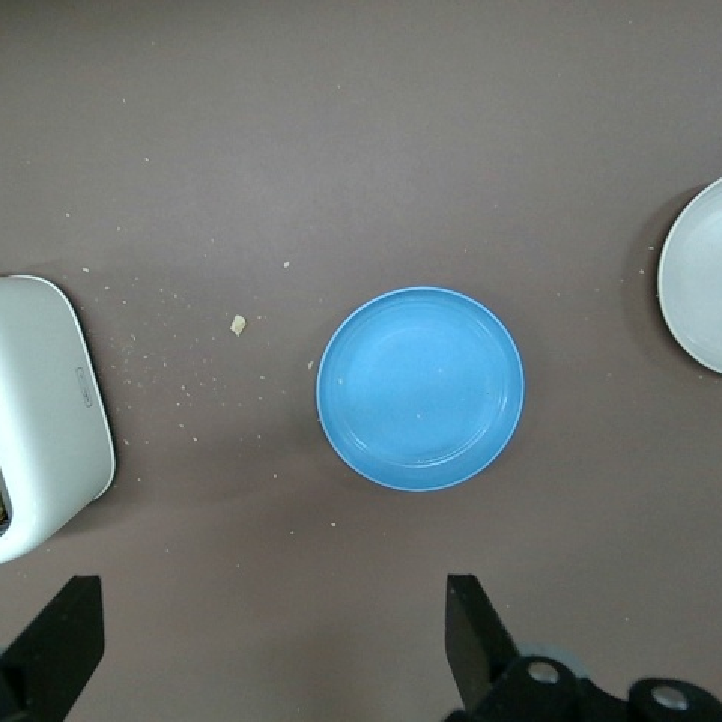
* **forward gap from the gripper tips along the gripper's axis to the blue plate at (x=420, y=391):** 41.1 centimetres.
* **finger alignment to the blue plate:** Right 11.5 centimetres, up 0.2 centimetres.
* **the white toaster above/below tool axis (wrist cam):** Up 6.5 centimetres.
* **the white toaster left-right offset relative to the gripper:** Left 22.3 centimetres.
